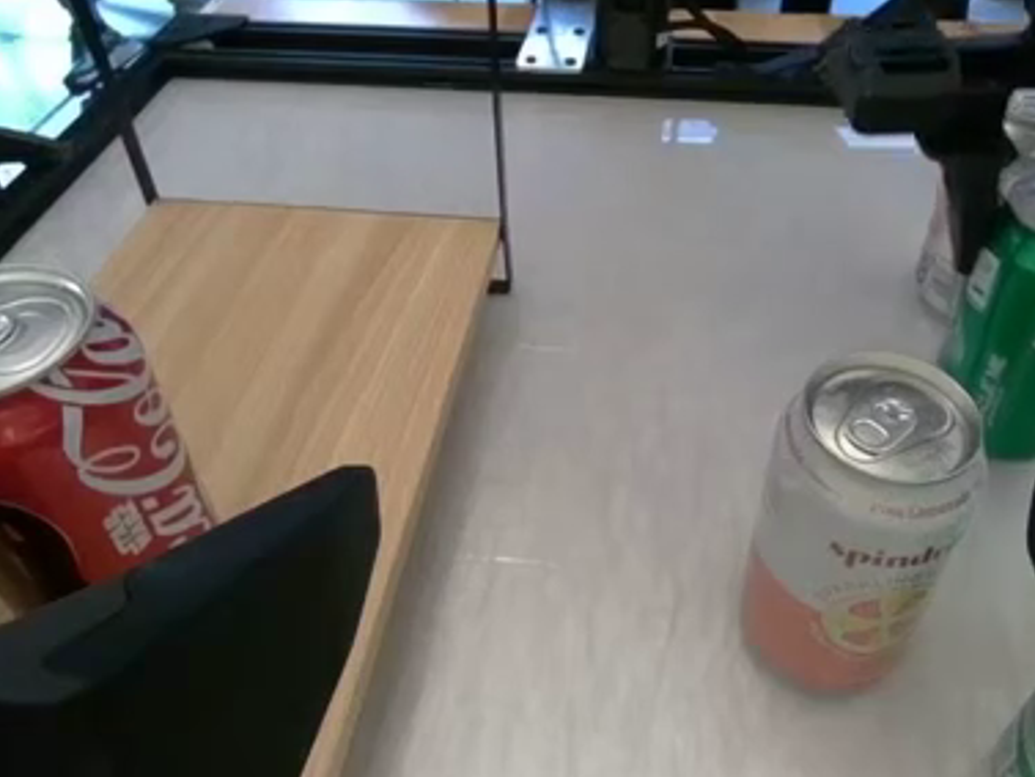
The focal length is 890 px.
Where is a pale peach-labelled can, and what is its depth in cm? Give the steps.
Location: (863, 523)
Edge pixels: (765, 487), (947, 557)
Span in pixels = sqrt((947 - 765)^2 + (557 - 487)^2) = 195 px
Real span: about 5.9 cm
Depth = focal length * real span / span in pixels = 890 * 5.9 / 195 = 26.9 cm
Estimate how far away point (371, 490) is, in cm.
10.7
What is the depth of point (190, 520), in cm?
27.4
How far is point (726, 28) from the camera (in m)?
0.72
